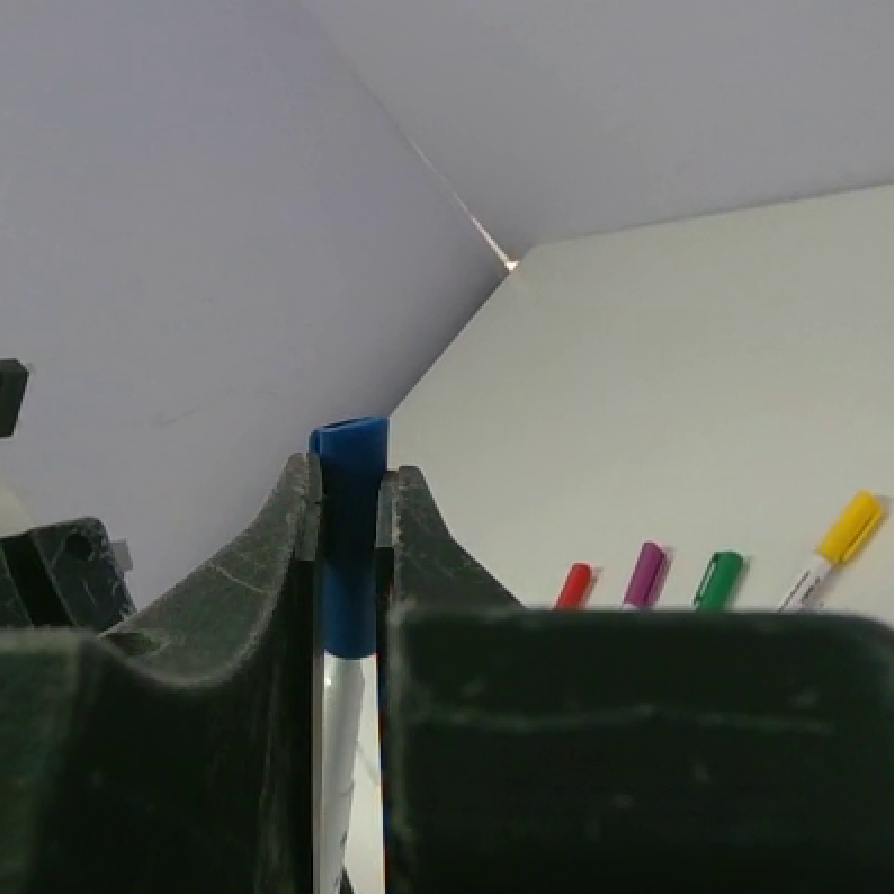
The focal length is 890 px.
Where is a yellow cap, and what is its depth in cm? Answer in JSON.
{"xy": [863, 516], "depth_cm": 41.9}
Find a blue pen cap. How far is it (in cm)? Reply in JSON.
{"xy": [352, 449], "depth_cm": 14.6}
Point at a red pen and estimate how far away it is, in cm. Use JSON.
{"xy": [577, 582], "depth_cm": 51.2}
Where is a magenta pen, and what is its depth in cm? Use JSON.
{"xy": [647, 577], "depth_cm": 47.9}
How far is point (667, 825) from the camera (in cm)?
3.6
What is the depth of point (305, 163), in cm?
86.8
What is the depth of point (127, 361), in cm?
78.3
